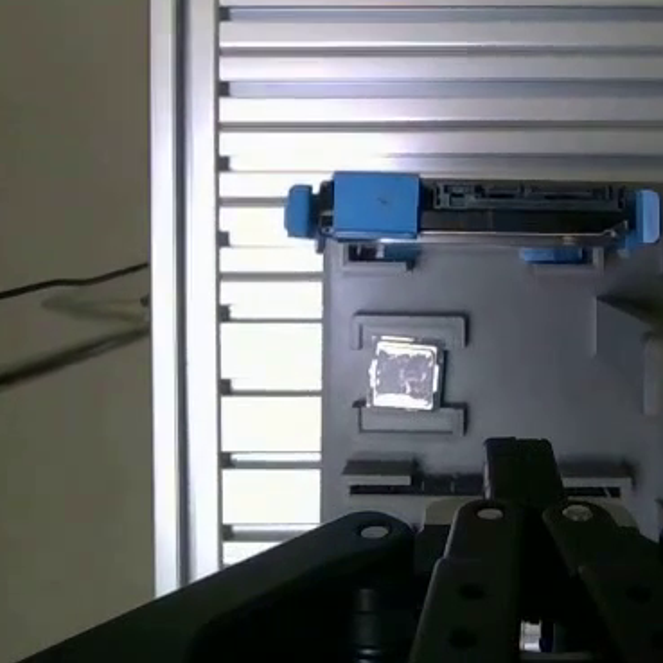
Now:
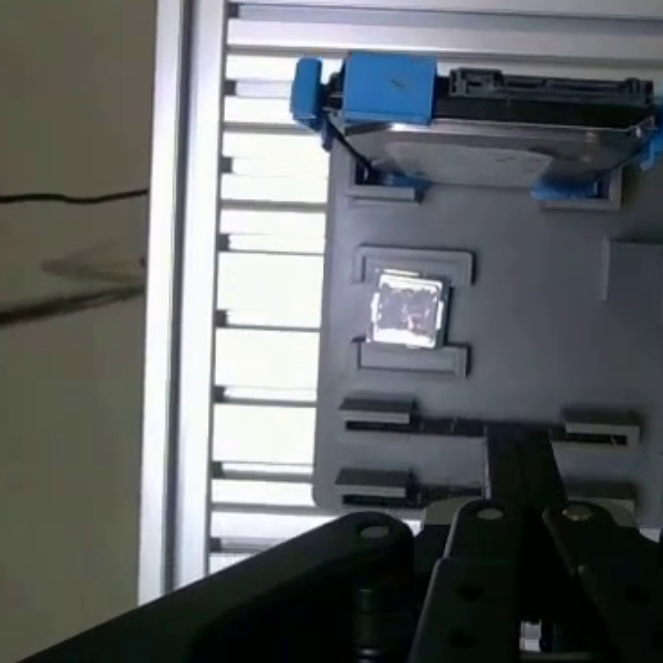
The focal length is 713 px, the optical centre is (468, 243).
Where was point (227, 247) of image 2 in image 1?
[228, 317]
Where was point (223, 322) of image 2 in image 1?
[228, 390]
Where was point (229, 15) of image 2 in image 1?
[219, 95]
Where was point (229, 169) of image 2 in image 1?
[226, 243]
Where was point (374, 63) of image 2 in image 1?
[361, 183]
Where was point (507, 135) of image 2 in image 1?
[490, 242]
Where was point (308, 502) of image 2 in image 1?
hidden
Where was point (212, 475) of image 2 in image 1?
[223, 537]
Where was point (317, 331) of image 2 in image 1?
[318, 395]
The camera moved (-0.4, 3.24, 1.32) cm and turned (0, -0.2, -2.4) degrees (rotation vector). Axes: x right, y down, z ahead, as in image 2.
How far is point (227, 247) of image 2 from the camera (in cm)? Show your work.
Match in image 1: (228, 317)
Lens distortion: small
With the camera's turn undone = (228, 317) rotated by (0, 0.2, 2.4) degrees = (228, 307)
Shift in y = 307 - 247 = 60 px
Pixels from centre = 307 - 243 = 64 px
Depth = (focal length * move down - pixels from centre * move ahead) / shift = (713 * 3.24 - 64 * 1.32) / 60 = (2310.12 - 84.48) / 60 = 2225.64 / 60 = 37.1 cm
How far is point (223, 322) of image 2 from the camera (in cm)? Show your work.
Match in image 1: (228, 390)
Lens distortion: small
With the camera's turn undone = (228, 390) rotated by (0, 0.2, 2.4) degrees = (225, 380)
Shift in y = 380 - 322 = 58 px
Pixels from centre = 380 - 243 = 137 px
Depth = (focal length * move down - pixels from centre * move ahead) / shift = (713 * 3.24 - 137 * 1.32) / 58 = (2310.12 - 180.84) / 58 = 2129.28 / 58 = 36.7 cm
